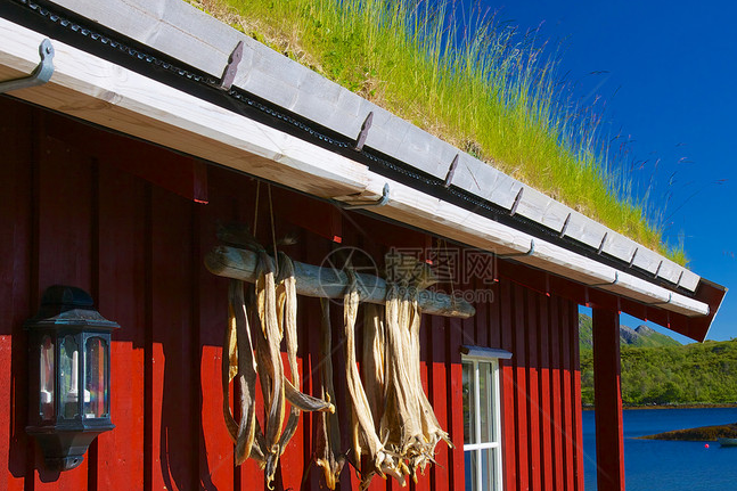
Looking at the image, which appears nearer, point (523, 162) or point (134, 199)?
point (134, 199)

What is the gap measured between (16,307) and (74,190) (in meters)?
0.37

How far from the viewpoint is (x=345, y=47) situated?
291 centimetres

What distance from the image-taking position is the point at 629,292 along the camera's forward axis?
14.5ft

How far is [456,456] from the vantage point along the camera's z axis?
4.03 metres

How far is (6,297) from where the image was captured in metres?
2.15

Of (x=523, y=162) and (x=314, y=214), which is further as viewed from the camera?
(x=523, y=162)

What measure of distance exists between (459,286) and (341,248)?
3.31ft

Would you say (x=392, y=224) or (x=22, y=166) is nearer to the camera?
(x=22, y=166)

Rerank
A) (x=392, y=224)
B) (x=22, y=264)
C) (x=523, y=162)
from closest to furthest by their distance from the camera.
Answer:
(x=22, y=264), (x=392, y=224), (x=523, y=162)

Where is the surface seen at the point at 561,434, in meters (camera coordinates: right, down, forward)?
(1.23, 1.21, 5.23)

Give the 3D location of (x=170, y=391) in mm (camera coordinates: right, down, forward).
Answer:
(-604, 446, 2555)

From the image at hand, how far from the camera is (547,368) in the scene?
17.0 ft

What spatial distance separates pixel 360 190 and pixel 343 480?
53.1 inches

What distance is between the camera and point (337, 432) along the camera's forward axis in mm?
3070

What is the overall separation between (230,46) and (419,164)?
88 cm

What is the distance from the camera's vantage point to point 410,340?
3353 millimetres

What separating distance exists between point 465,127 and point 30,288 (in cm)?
199

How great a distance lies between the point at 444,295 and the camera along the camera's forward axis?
12.4ft

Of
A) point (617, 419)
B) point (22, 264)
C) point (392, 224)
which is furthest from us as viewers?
point (617, 419)

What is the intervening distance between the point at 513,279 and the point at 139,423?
2634 mm

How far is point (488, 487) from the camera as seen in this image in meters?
4.62

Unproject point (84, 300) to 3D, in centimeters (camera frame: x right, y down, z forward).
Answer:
(-75, 15, 224)
